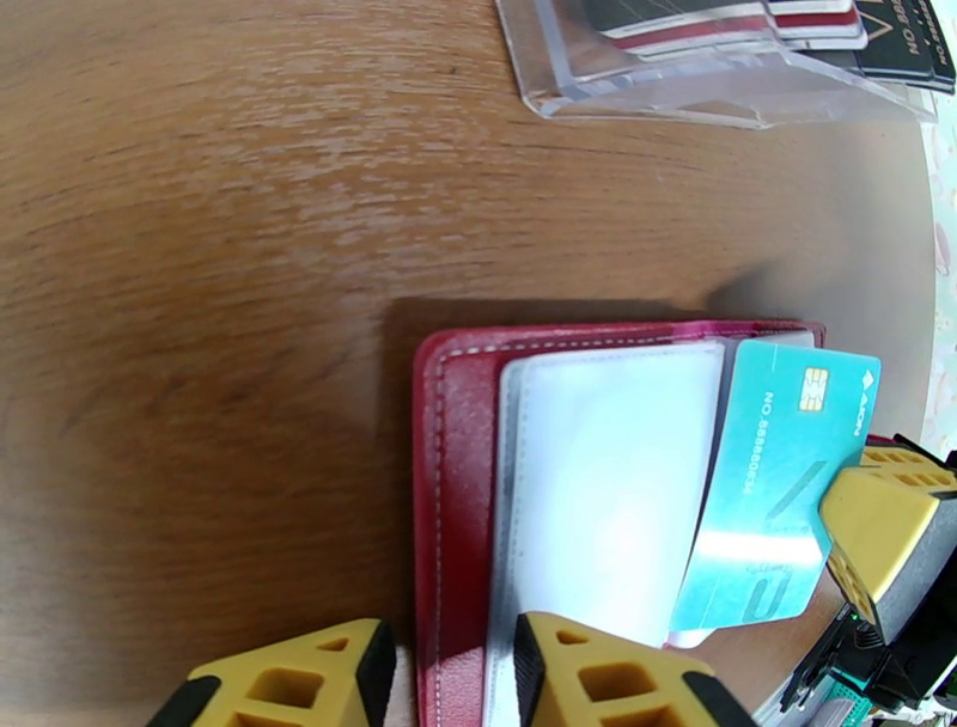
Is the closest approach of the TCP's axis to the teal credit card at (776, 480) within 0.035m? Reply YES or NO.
NO
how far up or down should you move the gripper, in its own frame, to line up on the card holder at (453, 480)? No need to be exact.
up by 3cm
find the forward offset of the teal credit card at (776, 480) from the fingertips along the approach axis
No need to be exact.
roughly 2cm
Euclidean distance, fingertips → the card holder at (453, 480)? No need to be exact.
roughly 3cm
